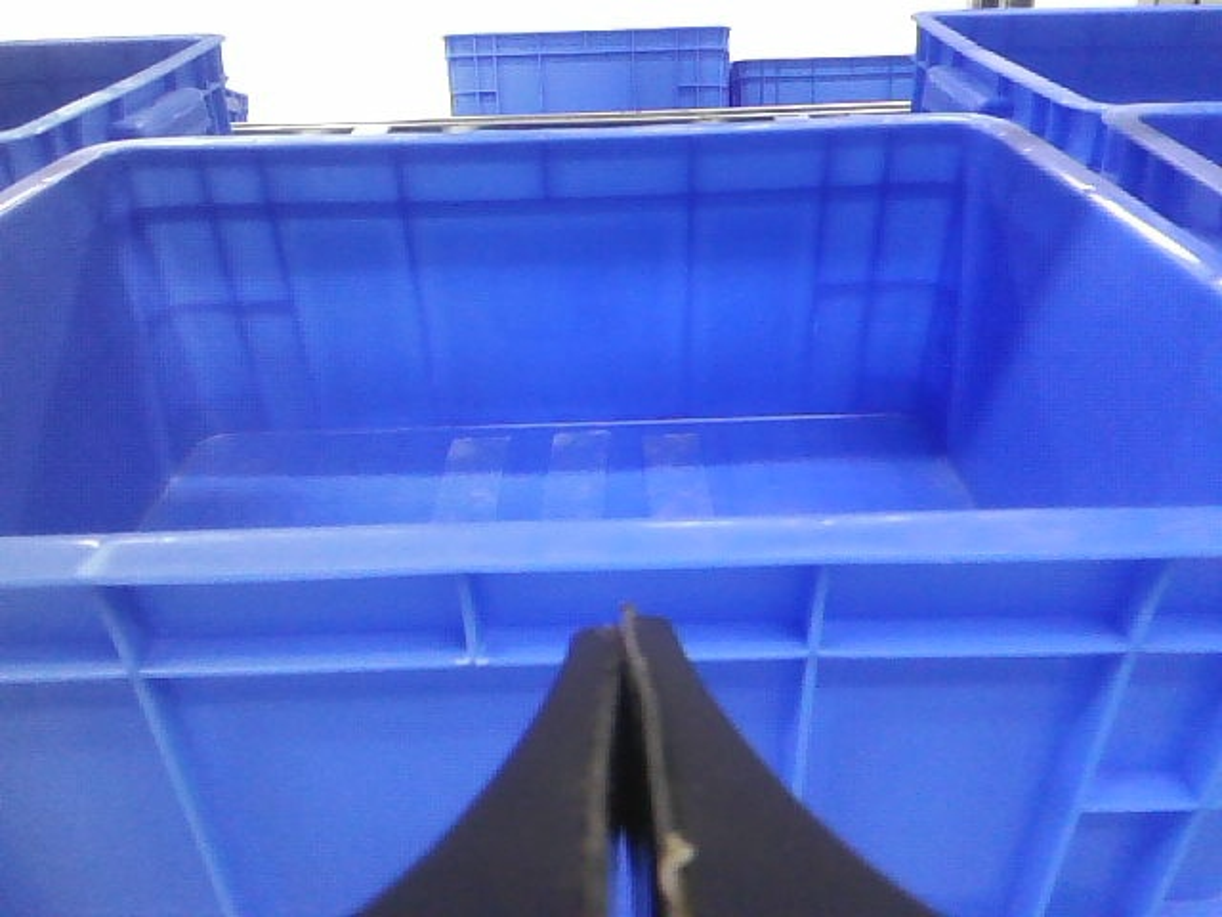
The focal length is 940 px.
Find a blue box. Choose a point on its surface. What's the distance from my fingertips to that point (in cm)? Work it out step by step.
Where the fingertips would meet: pixel (629, 694), depth ≈ 11.7 cm
Blue box: pixel (634, 67), depth ≈ 142.1 cm
Ahead = object depth - fingertip depth = 142.1 - 11.7 = 130.4 cm
Right of the fingertips ≈ 4.2 cm
Down from the fingertips ≈ -58.6 cm
Distance = √(ahead² + right² + down²) = √(130.4² + 4.2² + (-58.6)²) = 143.0 cm
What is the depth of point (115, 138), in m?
0.551
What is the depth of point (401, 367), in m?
0.496
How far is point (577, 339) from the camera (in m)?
0.488
